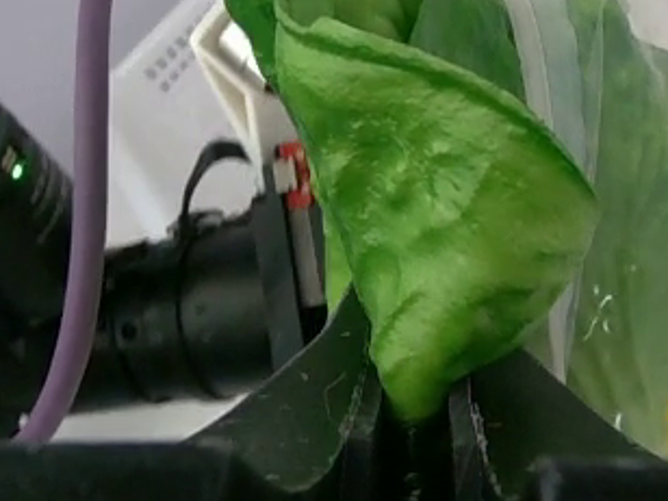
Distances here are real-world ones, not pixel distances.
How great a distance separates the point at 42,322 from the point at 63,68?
2.000ft

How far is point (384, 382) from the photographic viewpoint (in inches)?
3.69

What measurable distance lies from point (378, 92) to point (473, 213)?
0.051 ft

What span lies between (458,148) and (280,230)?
17.4cm

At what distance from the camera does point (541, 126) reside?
0.265 feet

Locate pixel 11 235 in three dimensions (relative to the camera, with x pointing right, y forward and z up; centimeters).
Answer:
(-8.8, 24.7, 0.5)

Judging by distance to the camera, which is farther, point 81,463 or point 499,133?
point 499,133

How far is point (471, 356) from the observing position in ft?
0.294

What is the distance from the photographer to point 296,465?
7.2cm

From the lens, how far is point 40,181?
25.2 centimetres

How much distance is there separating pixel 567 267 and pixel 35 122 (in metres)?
0.809

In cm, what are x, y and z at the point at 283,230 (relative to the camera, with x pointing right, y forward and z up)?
(-1.4, 25.4, 0.6)

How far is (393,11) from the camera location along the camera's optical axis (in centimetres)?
10.8

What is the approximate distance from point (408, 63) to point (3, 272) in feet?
0.643

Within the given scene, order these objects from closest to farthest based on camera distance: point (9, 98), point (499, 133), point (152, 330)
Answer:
1. point (499, 133)
2. point (152, 330)
3. point (9, 98)

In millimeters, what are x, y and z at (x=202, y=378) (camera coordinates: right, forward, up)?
(-40, 280, -40)

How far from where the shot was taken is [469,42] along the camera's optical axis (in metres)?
0.110

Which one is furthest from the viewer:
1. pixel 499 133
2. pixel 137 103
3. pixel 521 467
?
pixel 137 103

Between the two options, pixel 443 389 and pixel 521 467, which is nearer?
pixel 521 467

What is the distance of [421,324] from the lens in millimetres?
87

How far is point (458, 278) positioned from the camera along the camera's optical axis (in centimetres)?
8.4

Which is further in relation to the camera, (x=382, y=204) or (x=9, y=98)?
(x=9, y=98)
